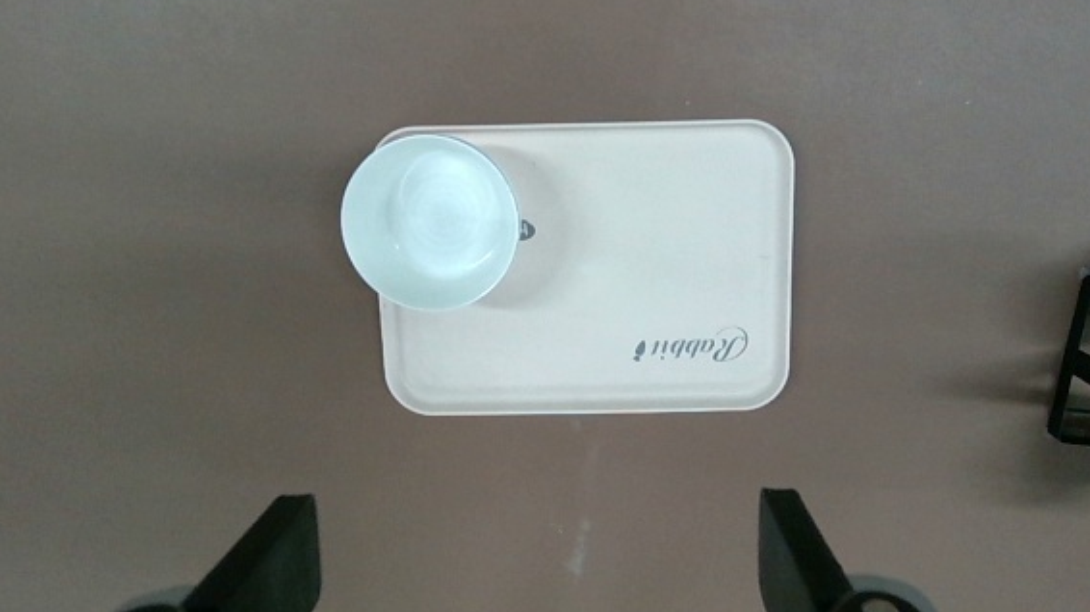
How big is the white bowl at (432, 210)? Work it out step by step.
Real size ≈ 12.0 cm
Edges: (341, 222), (519, 222)
Size in the image = 519 − 341 = 178 px
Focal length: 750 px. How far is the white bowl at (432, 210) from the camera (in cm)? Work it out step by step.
Depth = focal length × real size / size in the image = 750 × 12.0 / 178 = 50.6 cm
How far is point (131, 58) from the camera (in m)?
0.539
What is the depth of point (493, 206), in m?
0.527
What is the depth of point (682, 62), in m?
0.532
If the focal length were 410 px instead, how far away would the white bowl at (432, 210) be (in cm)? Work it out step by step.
Depth = focal length × real size / size in the image = 410 × 12.0 / 178 = 27.6 cm
